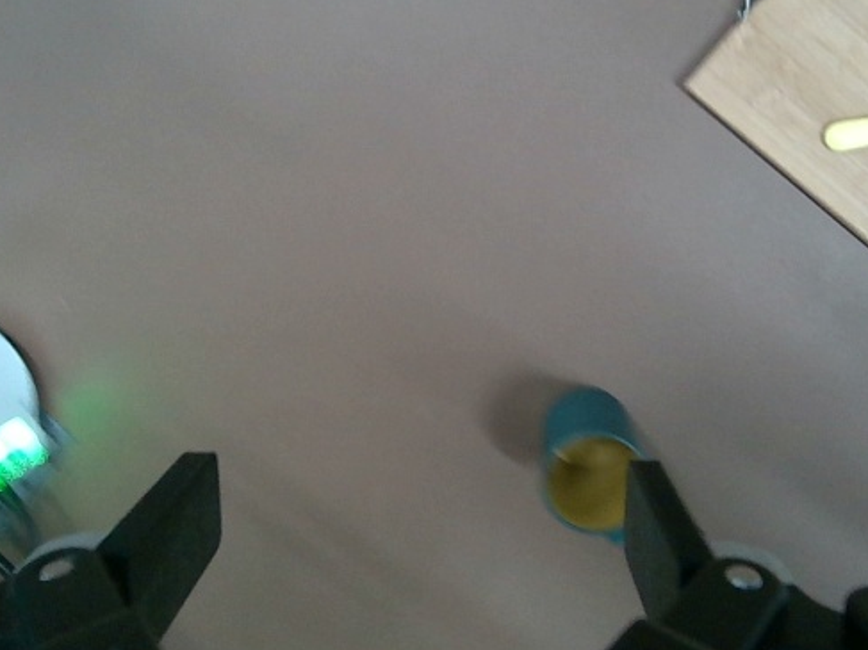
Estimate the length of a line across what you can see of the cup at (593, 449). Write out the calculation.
Physical size ≈ 10.9 cm
Edge pixels: (568, 525), (611, 396)
Apparent size = √((611 − 568)² + (525 − 396)²) = 136 px
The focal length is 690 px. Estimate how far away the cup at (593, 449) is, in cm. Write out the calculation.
Distance = focal length × physical size ÷ apparent size = 690 × 10.9 ÷ 136 = 55.3 cm
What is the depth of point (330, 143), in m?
0.582
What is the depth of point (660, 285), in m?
0.578
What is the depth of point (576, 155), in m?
0.566
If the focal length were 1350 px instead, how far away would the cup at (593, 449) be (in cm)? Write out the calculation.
Distance = focal length × physical size ÷ apparent size = 1350 × 10.9 ÷ 136 = 108.2 cm
